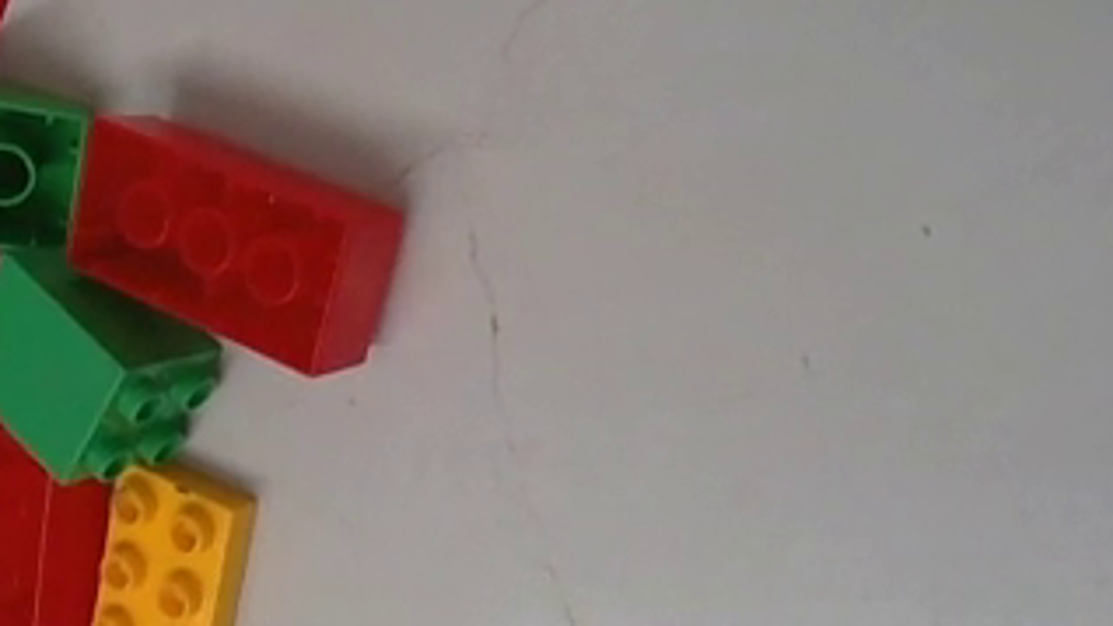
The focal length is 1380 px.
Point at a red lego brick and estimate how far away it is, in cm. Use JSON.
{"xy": [215, 232], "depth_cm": 26.3}
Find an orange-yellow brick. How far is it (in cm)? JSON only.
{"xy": [183, 522], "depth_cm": 29.3}
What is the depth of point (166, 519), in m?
0.297
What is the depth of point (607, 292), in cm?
25.0
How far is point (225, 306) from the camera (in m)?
0.264
